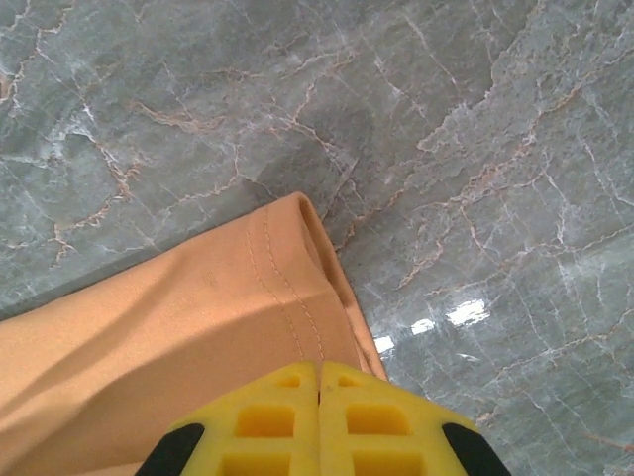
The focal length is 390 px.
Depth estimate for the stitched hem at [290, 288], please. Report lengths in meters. 0.131 meters
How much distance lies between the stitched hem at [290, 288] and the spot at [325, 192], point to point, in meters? 0.034 meters
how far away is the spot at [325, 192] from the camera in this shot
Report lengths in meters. 0.130 meters
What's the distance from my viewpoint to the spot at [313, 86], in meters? 0.123 meters
